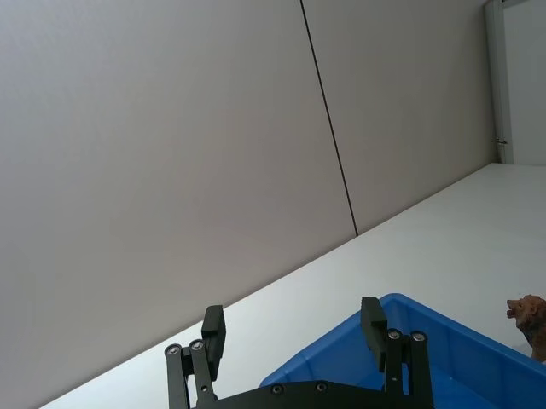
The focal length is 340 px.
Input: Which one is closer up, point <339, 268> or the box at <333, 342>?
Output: box at <333, 342>
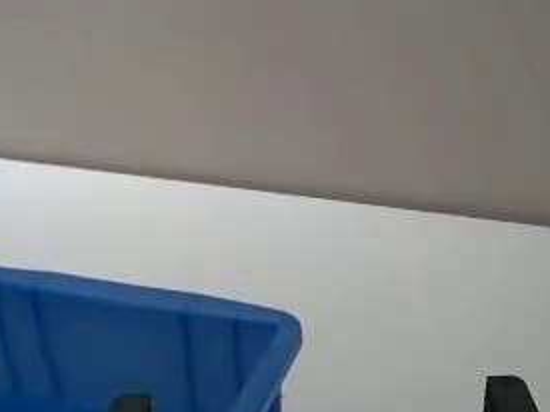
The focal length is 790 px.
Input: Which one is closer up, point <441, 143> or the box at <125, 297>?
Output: box at <125, 297>
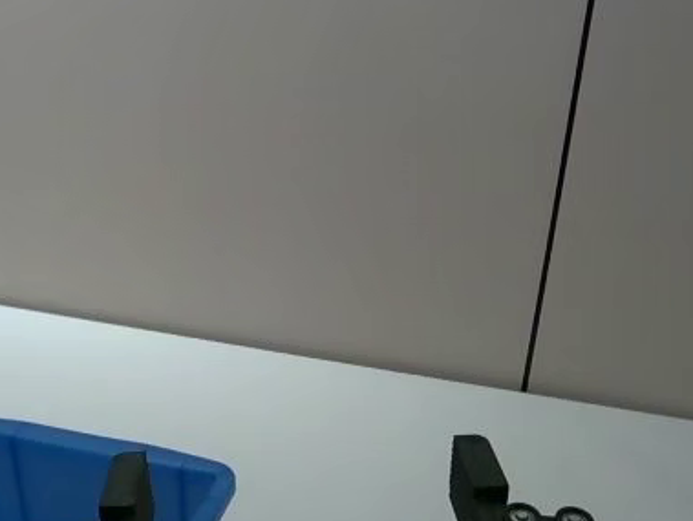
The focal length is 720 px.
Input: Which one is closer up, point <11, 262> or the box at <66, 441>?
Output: box at <66, 441>
